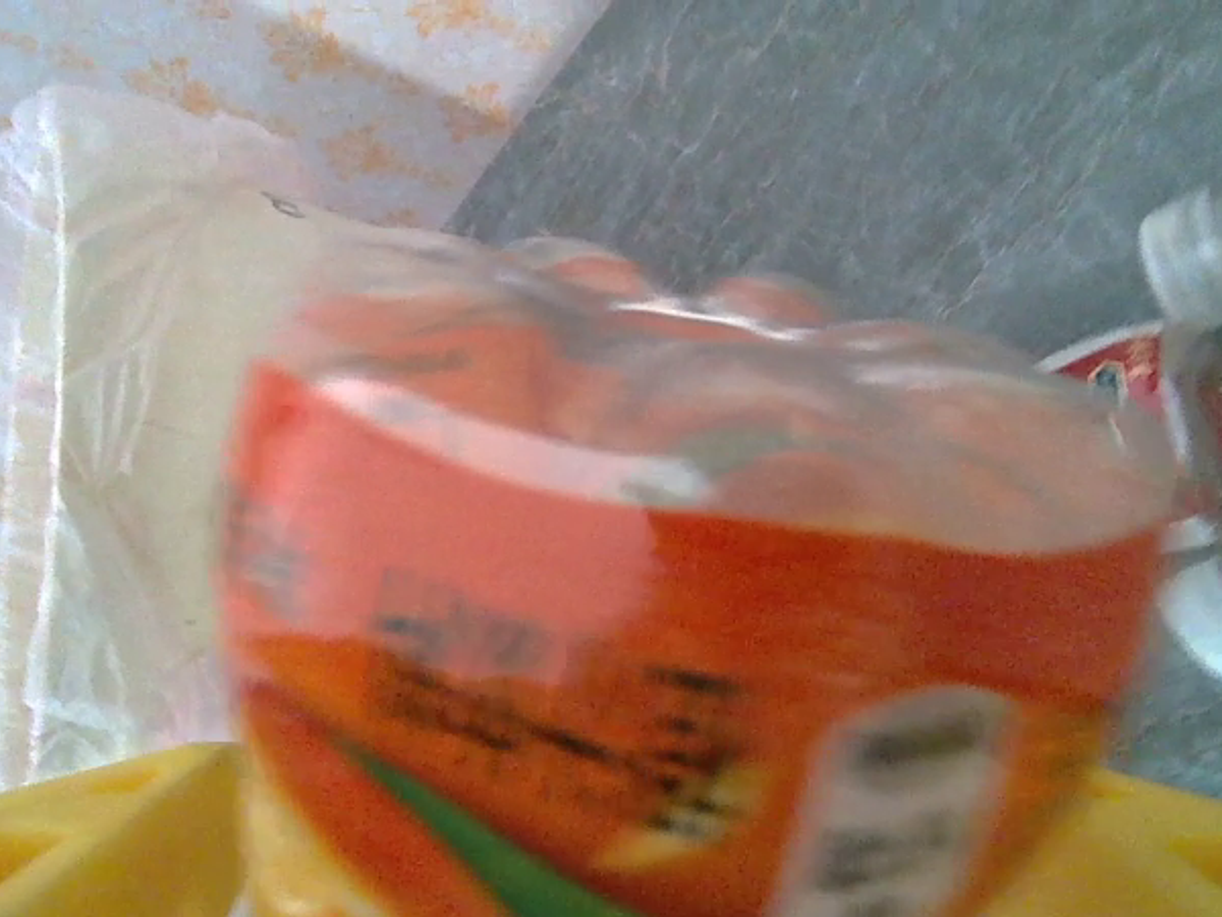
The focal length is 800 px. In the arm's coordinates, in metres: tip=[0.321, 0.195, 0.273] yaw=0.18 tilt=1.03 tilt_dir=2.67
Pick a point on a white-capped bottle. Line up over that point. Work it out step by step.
White-capped bottle: pixel (1200, 265)
Spot straight below the gripper: (1213, 650)
Gap right in the image ≈ 0.004 m
Gap up in the image ≈ 0.108 m
Image right, in the arm's axes = (cos(yaw), sin(yaw)) = (cos(0.18), sin(0.18)) = (0.984, 0.179)
Image up, in the arm's axes = (-sin(yaw), cos(yaw)) = (-0.179, 0.984)
Move = gap right × image right + gap up × image up = 0.004 × (0.984, 0.179) + 0.108 × (-0.179, 0.984) = (-0.015, 0.107) m
Target = tip + move = (0.321, 0.195) + (-0.015, 0.107) = (0.306, 0.302) m
Length of the move = √((-0.015)² + 0.107²) = 0.108 m
Lined up before moving (within 0.02 m)? 0.108 ≥ 0.02, so no
